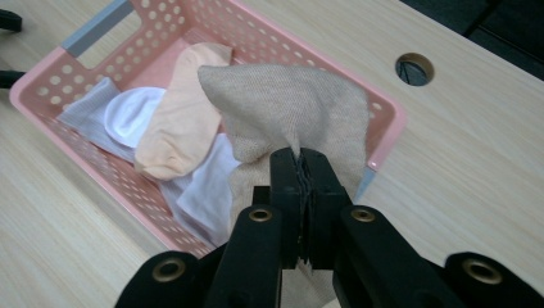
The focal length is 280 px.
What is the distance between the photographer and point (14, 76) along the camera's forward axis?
0.313 metres

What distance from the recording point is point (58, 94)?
0.896 ft

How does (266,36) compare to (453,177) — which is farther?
(453,177)

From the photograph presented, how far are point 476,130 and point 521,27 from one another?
3.902 ft

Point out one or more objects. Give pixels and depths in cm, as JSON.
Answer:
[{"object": "tan sock", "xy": [289, 107], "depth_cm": 12.3}]

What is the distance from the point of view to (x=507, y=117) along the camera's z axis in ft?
1.073

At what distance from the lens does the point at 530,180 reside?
30.4 centimetres

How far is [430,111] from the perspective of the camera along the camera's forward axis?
33.0cm

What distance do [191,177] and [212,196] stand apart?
0.101ft

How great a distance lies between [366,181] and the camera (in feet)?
0.720

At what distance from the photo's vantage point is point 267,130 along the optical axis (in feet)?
0.427

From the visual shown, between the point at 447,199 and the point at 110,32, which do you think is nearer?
the point at 447,199

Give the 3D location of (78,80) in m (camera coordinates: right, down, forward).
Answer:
(-0.197, -0.075, 0.283)

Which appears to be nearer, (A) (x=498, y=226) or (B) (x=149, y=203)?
(B) (x=149, y=203)

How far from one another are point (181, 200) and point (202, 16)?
0.222m

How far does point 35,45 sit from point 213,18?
0.248m

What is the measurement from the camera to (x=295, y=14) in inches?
14.66

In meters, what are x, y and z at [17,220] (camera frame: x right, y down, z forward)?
(-0.267, 0.070, 0.291)
